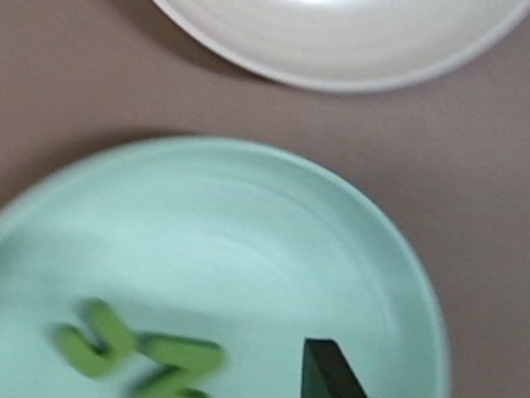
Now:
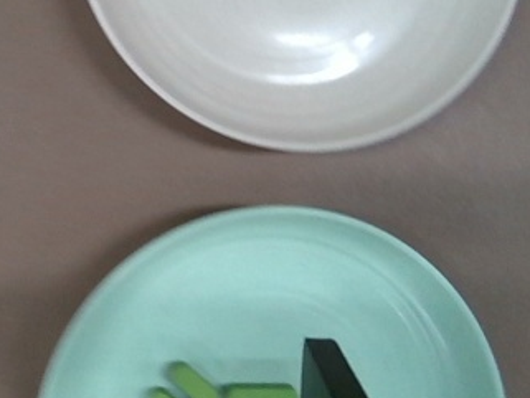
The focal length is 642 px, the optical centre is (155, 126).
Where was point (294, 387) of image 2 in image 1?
[223, 349]
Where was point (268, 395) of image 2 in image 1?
[191, 352]
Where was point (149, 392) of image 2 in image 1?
[57, 328]
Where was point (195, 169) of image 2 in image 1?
[159, 82]
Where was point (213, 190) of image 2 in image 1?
[175, 111]
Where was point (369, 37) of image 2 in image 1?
out of view
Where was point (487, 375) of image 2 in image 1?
[431, 366]
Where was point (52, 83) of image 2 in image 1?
out of view
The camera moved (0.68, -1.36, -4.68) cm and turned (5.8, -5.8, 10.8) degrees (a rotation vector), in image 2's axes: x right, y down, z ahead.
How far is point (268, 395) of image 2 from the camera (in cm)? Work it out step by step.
Same point in image 1: (191, 352)
Lens distortion: small
Without the rotation = (191, 352) rotated by (-5.8, 5.8, -10.8) degrees = (310, 414)
Disparity in x = 310 − 268 = 42 px
Pixels from centre = 310 − 155 = 155 px
Depth = (focal length × move right − pixels from centre × move ahead) / disparity = (642 × 0.68 − 155 × (-4.68)) / 42 = (436.56 − (-725.4)) / 42 = 1161.96 / 42 = 27.7 cm
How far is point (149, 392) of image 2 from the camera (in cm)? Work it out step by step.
Same point in image 1: (57, 328)
Lens distortion: small
Without the rotation = (57, 328) rotated by (-5.8, 5.8, -10.8) degrees = (167, 409)
Disparity in x = 167 − 149 = 18 px
Pixels from centre = 167 − 155 = 12 px
Depth = (focal length × move right − pixels from centre × move ahead) / disparity = (642 × 0.68 − 12 × (-4.68)) / 18 = (436.56 − (-56.16)) / 18 = 492.72 / 18 = 27.4 cm
